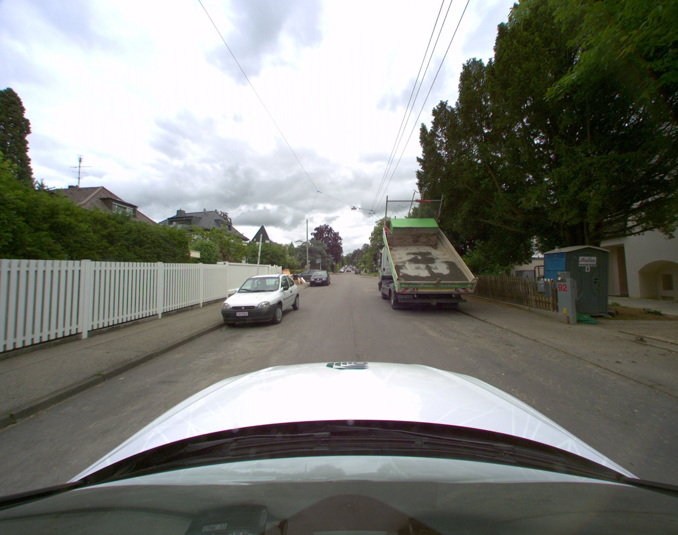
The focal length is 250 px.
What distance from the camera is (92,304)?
18.5 feet

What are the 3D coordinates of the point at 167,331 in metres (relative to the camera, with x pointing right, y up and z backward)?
(-4.27, -1.58, -6.16)

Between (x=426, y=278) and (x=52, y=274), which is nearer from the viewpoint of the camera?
(x=52, y=274)

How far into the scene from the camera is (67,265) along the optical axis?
5.16 metres

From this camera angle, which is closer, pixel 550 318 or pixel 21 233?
pixel 21 233

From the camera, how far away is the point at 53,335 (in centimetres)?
498

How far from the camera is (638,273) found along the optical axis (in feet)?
40.5

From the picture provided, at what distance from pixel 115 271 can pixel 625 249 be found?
68.9 ft

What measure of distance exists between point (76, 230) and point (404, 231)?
32.2 feet

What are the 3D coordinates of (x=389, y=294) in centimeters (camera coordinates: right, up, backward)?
(180, -110, -1011)

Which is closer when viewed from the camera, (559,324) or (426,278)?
(559,324)

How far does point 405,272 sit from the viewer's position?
894 cm

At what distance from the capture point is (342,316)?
315 inches

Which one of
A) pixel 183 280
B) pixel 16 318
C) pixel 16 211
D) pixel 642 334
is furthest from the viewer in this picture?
pixel 183 280

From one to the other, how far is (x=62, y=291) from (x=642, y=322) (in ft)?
45.3

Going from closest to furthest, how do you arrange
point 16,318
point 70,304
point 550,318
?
point 16,318
point 70,304
point 550,318

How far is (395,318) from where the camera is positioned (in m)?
7.51

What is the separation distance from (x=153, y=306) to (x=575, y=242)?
14.4m

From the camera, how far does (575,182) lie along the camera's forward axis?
260 inches

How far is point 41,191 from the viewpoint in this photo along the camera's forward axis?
5.04m

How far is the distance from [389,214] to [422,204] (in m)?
1.40

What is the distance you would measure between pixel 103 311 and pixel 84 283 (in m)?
0.80

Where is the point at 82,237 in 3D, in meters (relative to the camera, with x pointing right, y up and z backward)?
(-6.30, 0.68, -6.12)
